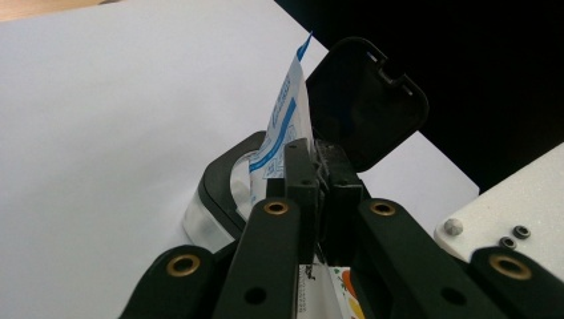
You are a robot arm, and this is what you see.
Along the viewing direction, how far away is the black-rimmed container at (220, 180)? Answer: 0.171 metres
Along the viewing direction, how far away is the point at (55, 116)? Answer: 0.229 metres
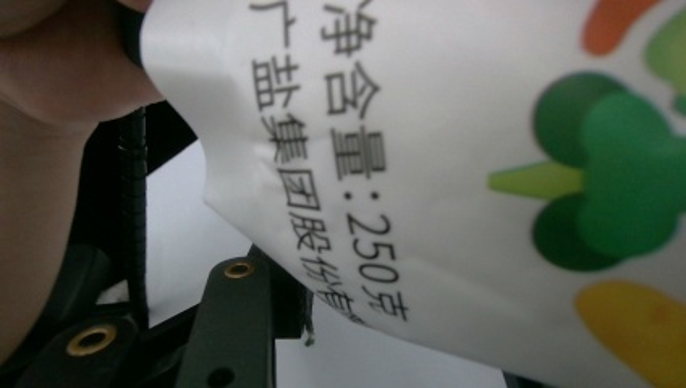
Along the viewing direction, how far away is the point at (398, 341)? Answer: 0.162 metres
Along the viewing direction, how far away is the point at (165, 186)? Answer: 0.360 metres
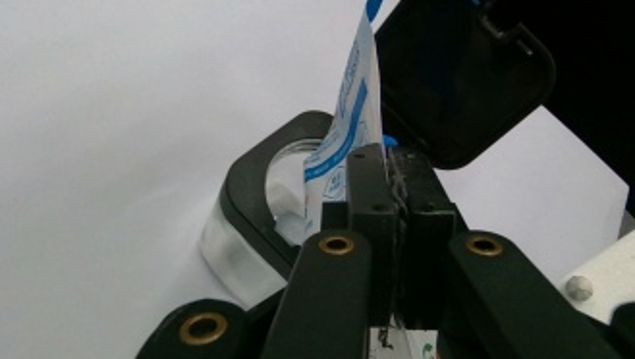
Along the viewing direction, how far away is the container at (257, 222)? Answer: 0.166 metres
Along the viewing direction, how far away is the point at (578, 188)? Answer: 0.393 metres
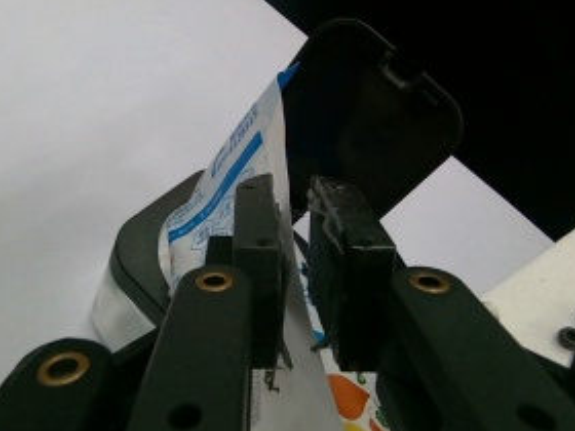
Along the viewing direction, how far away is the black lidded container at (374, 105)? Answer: 0.184 metres
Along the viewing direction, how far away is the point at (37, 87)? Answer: 0.279 metres
